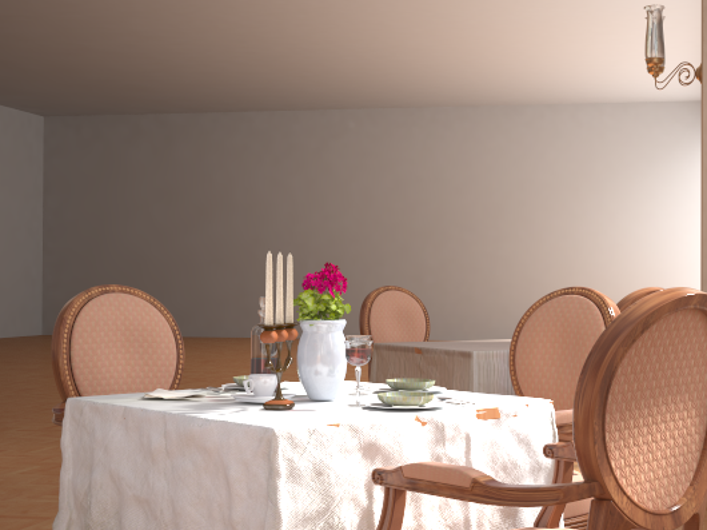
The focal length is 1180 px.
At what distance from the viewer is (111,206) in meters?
21.9

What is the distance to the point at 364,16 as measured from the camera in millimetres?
13574

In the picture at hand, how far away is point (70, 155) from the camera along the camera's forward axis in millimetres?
22152

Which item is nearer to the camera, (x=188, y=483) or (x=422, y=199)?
(x=188, y=483)

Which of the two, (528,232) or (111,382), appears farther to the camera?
(528,232)

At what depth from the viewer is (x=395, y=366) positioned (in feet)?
16.6

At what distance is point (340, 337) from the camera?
8.49 feet

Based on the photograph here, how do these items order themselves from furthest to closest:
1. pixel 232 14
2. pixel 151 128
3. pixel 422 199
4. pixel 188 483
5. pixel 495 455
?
pixel 151 128 > pixel 422 199 > pixel 232 14 > pixel 495 455 > pixel 188 483

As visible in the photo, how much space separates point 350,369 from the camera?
1322 centimetres

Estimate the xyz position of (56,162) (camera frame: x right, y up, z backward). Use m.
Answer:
(-5.40, 1.88, -22.23)

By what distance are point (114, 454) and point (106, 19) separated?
1219 cm

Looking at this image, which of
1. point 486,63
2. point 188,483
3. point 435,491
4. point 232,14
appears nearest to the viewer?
point 435,491

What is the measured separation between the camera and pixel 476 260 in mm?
20046

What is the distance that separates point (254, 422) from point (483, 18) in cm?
1183

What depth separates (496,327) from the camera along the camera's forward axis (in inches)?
785

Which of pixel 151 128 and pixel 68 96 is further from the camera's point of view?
pixel 151 128

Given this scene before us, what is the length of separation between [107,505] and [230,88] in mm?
16621

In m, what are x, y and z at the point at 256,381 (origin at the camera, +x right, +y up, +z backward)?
(-0.20, -0.25, -2.54)

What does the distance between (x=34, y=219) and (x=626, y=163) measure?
419 inches

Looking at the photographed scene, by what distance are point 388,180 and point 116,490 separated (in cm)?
1811

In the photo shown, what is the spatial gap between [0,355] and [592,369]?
48.6ft

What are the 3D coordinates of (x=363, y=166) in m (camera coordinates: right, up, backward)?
(0.18, 1.72, -20.63)

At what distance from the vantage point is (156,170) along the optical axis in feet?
71.1
